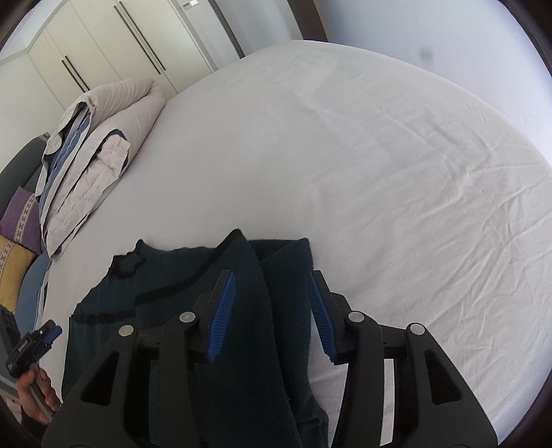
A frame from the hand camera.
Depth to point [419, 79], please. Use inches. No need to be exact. 11 inches.
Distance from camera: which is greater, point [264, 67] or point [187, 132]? Point [264, 67] is further away.
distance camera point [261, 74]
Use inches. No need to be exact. Somewhere near 23 inches.
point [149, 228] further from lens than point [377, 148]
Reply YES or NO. YES.
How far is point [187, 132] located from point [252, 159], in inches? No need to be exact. Roughly 12 inches in a straight line.
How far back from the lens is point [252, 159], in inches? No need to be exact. Roughly 12 inches.
